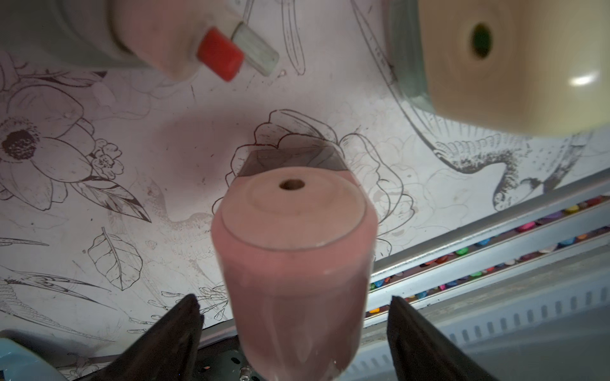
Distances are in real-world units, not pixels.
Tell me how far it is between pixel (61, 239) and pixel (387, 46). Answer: about 24.8 centimetres
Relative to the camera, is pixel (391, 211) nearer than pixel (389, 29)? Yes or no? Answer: no
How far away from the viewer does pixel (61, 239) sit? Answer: about 15.8 centimetres
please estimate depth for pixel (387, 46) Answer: about 10.9 centimetres
